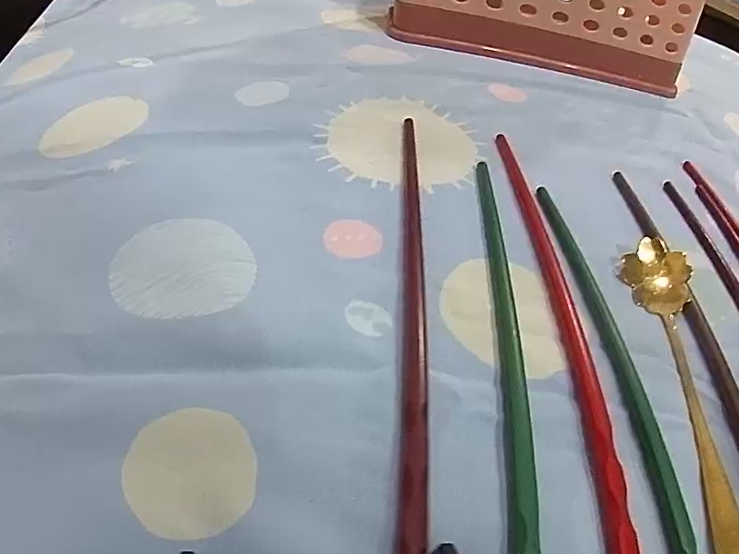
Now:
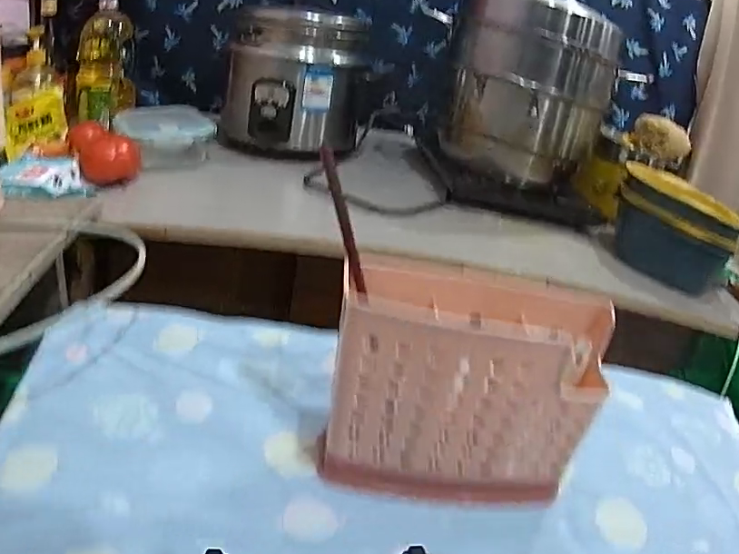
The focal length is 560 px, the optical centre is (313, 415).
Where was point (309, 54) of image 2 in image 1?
out of view
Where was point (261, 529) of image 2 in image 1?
[318, 61]
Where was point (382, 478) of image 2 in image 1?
[467, 28]
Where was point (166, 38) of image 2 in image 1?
out of view
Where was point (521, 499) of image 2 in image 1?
[635, 79]
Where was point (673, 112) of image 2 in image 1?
out of view
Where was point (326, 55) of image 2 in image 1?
out of view
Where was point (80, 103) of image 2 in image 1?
out of view
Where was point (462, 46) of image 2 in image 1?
out of view
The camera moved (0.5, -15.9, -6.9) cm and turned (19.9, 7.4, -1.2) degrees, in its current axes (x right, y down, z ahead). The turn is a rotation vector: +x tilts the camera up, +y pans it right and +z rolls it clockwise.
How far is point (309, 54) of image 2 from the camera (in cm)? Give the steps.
Same point in image 1: out of view, so can't triangulate
Depth ≈ 74.5 cm
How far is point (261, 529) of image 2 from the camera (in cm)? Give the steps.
Same point in image 1: (318, 61)
Lens distortion: too large to triangulate
Depth ≈ 35.7 cm
